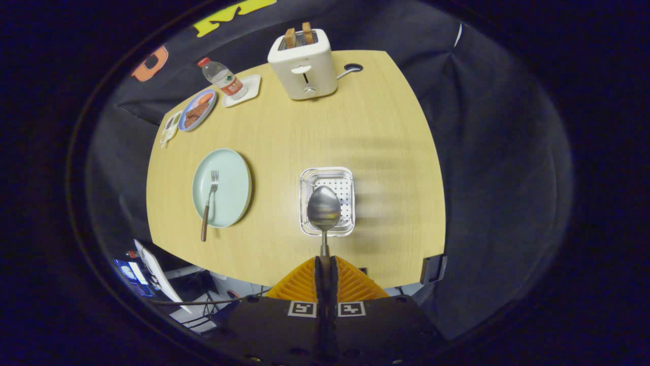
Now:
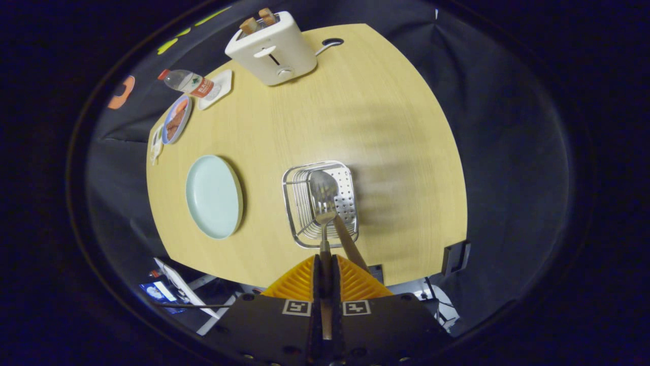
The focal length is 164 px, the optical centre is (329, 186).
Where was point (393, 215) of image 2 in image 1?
[381, 224]
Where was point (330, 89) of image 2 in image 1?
[345, 113]
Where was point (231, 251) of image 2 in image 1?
[225, 242]
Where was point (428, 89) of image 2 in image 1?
[426, 123]
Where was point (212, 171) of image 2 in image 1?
[226, 164]
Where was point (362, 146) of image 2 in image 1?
[363, 165]
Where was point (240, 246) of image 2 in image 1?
[236, 238]
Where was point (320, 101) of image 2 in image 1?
[335, 122]
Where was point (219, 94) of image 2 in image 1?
[245, 96]
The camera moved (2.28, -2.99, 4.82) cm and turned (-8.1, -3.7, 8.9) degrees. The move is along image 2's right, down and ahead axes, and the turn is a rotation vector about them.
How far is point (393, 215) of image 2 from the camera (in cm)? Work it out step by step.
Same point in image 1: (381, 224)
Lens distortion: too large to triangulate
Depth: about 25.5 cm
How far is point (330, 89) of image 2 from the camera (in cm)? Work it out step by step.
Same point in image 1: (345, 113)
Lens distortion: too large to triangulate
Depth: about 26.4 cm
